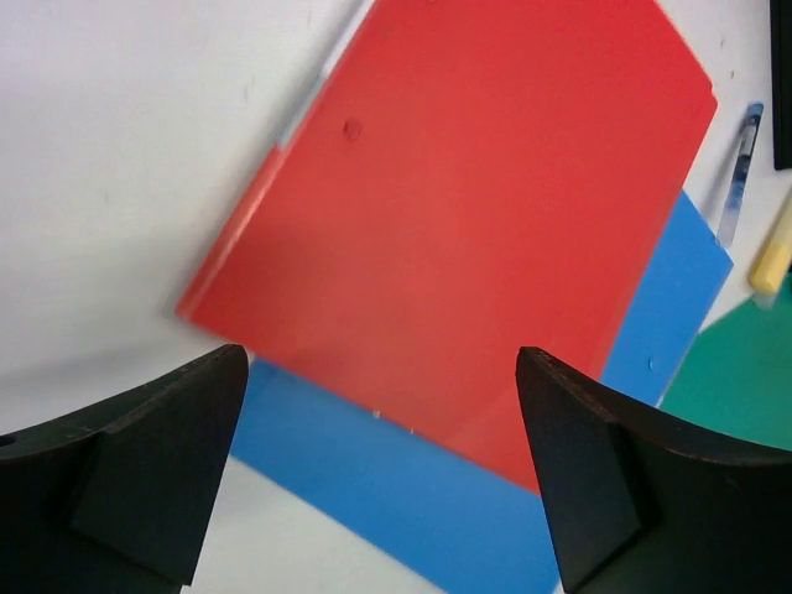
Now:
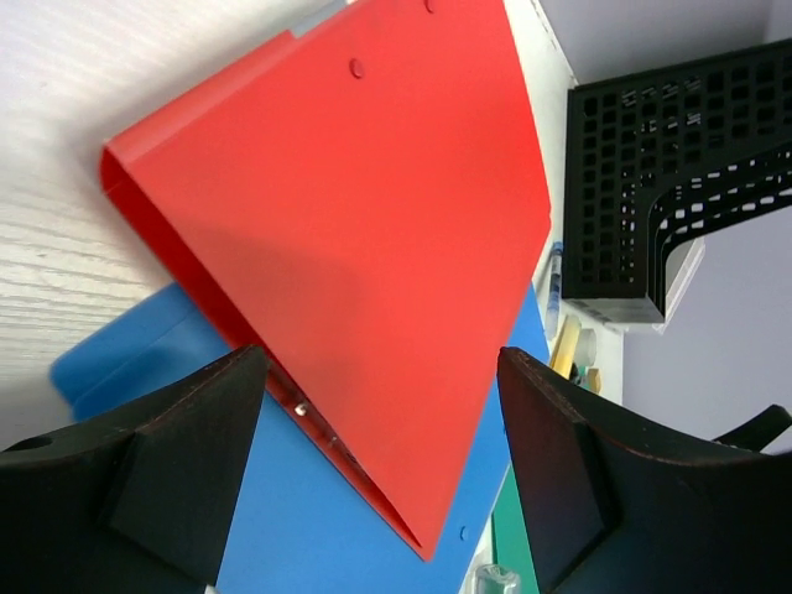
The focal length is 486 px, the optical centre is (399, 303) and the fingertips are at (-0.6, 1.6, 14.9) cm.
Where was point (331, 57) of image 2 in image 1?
[323, 138]
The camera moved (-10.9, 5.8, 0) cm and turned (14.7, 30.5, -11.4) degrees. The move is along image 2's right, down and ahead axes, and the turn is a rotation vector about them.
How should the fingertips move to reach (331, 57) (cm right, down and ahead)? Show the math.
In image 1: (323, 138)
Lens distortion: small
With the camera's turn undone = (323, 138) rotated by (-14.7, -30.5, 11.4) degrees = (50, 205)
Parallax in x = 50 - 331 = -281 px
Pixels from centre = 50 - 399 = -349 px
Depth = (focal length × move right - pixels from centre × move ahead) / parallax = (486 × (-10.9) - (-349) × 0) / (-281) = (-5297.4 - 0) / (-281) = -5297.4 / (-281) = 18.9 cm
Right of the camera = (x - centre x) × depth / focal length = (331 - 399) × 18.9 / 486 = -2.6 cm
Down from the camera = (y - centre y) × depth / focal length = (57 - 303) × 18.9 / 486 = -9.6 cm
Offset = (right, down, depth) - fingertips = (-2.6, -9.6, 18.9) - (-0.6, 1.6, 14.9) = (-2.0, -11.2, 4.0) cm
Between the fingers? no
